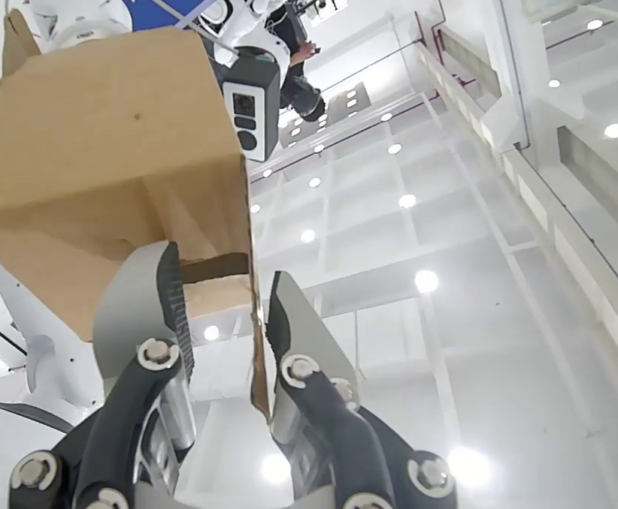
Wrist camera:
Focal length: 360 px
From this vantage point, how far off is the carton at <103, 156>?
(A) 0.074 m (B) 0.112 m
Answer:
(B) 0.112 m
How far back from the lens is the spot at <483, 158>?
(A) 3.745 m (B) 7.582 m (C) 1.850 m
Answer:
(B) 7.582 m
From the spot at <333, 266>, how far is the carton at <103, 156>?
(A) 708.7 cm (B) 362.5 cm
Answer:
(A) 708.7 cm
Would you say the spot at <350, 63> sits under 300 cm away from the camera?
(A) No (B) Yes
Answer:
(A) No
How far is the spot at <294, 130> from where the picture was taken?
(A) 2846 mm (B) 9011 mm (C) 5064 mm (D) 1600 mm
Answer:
(B) 9011 mm
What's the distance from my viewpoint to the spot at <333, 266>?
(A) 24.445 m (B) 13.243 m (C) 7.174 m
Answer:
(C) 7.174 m
